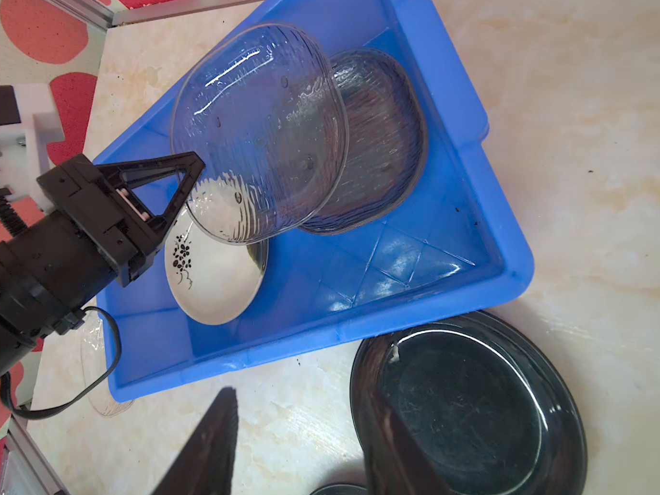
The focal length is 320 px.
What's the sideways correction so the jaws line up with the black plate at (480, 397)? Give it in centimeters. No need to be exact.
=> 13 cm right.
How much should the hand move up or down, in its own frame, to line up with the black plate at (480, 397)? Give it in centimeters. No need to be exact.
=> 13 cm down.
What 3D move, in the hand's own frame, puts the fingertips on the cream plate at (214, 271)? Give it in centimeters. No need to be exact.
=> 9 cm left, 13 cm down, 25 cm forward.
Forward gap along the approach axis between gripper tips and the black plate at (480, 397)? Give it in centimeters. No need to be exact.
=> 9 cm.
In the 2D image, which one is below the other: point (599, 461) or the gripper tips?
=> Point (599, 461).
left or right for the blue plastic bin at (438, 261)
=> Right.
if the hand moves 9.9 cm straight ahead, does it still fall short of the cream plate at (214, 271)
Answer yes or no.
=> Yes.
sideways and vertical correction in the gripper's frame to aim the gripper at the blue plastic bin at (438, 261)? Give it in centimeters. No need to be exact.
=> 12 cm right, 6 cm down.
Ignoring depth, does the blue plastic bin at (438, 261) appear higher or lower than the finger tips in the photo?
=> Higher.
